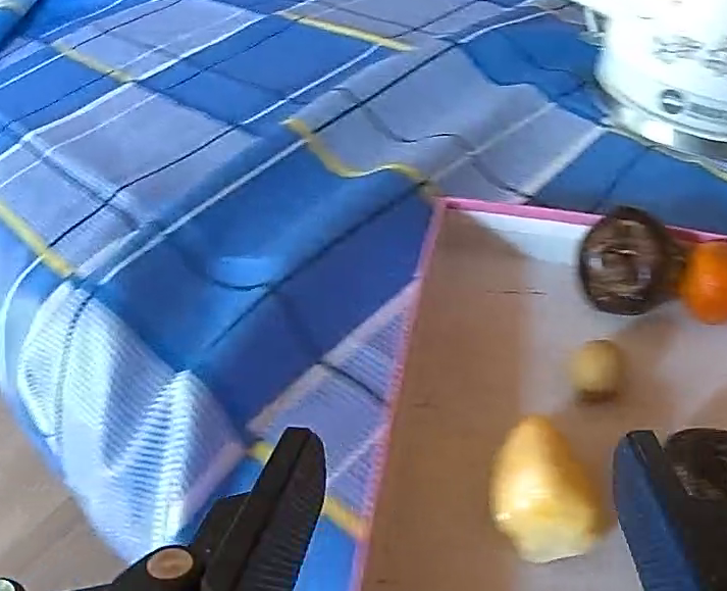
I'm trying to tell which is farther from the camera, point (236,448) or point (485,260).
point (485,260)
Quick one: depth of point (596,118) (meters)?
0.404 metres
Find the distance between point (485,260) and point (236,448). Report lengths in meters.
0.146 metres
Estimate, in the real 3D scene, the distance from point (259,403) to point (310,134). Report lengths in meters.
0.184 metres
I need the actual distance from point (9,451) to point (596,118), not the on-screen one. Report lengths in meters.
0.931 metres
